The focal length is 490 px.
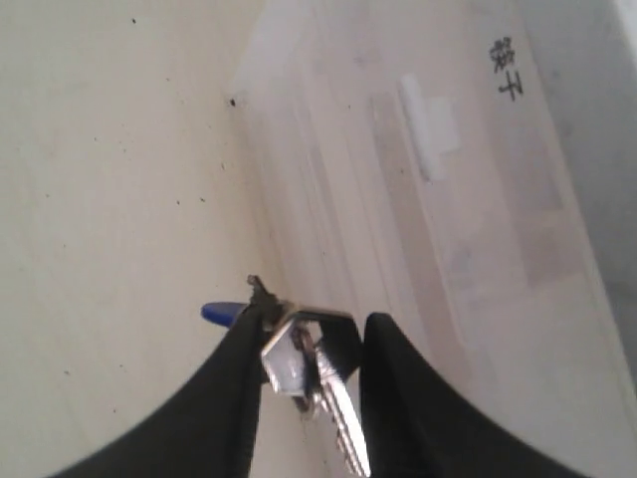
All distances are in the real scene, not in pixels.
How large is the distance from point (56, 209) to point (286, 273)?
0.126m

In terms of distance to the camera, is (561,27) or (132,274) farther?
(132,274)

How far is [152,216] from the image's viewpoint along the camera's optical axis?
0.269 m

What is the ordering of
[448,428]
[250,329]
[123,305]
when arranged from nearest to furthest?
[448,428]
[250,329]
[123,305]

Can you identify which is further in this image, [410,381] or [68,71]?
[68,71]

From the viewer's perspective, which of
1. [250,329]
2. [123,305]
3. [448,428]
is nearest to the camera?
[448,428]

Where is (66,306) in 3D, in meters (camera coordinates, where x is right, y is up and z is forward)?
(-0.125, -0.044, 0.247)

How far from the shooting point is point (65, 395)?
240 millimetres

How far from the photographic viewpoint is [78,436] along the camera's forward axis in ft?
0.782

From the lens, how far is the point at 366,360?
10.4 centimetres

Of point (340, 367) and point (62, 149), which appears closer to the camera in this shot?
point (340, 367)

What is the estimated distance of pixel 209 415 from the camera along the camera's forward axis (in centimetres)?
7.4

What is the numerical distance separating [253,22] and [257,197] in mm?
112

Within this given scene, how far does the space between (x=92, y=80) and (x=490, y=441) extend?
27.2 centimetres

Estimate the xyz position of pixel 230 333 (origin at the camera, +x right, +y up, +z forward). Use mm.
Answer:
(-18, -25, 105)

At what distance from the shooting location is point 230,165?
29.0 cm

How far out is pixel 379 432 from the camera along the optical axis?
0.306 ft

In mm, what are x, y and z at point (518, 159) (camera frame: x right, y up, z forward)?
(48, 14, 118)

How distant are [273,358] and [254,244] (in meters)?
0.171

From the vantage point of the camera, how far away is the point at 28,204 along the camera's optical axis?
0.250 metres

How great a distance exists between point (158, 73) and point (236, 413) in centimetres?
24.5

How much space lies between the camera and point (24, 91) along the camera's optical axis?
10.19 inches

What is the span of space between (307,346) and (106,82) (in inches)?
8.64
